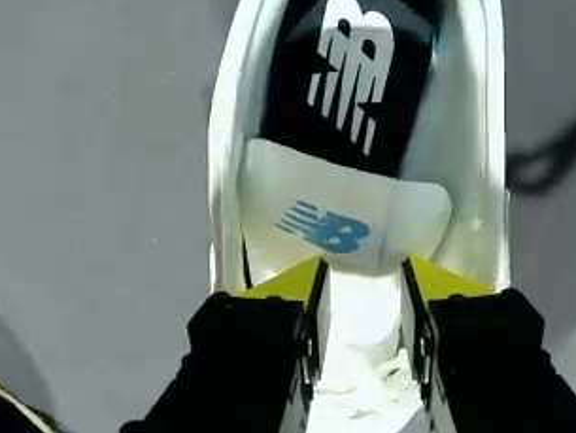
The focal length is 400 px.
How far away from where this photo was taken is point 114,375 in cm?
28.4

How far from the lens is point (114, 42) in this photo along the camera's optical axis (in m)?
0.195

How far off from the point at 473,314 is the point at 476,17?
0.239 ft

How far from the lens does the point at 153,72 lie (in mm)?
196

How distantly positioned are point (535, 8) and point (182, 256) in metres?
0.235

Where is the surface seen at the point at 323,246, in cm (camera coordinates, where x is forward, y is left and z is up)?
(11.9, -1.0, -0.9)

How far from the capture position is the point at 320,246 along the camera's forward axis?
0.392 feet

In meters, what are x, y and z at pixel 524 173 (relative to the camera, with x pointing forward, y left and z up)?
(0.182, -0.121, 0.018)

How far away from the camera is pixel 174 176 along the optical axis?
0.214m

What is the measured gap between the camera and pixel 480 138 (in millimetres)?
100

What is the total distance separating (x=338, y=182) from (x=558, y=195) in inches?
5.71

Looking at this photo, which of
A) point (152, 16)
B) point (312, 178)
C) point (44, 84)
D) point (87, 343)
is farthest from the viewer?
point (87, 343)

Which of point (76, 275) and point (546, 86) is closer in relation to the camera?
point (546, 86)

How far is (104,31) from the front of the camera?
0.635ft

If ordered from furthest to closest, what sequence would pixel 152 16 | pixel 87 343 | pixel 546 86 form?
pixel 87 343 → pixel 152 16 → pixel 546 86

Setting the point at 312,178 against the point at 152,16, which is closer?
the point at 312,178

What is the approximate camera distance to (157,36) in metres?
0.189

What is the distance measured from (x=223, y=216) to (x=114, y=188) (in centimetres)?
13.8

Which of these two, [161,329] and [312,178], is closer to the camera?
[312,178]

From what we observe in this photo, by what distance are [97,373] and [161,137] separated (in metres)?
0.215

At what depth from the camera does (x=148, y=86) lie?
0.654ft

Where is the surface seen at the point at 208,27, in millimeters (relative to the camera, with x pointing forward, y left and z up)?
(183, 43, 92)

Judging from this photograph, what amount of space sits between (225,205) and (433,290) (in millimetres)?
61
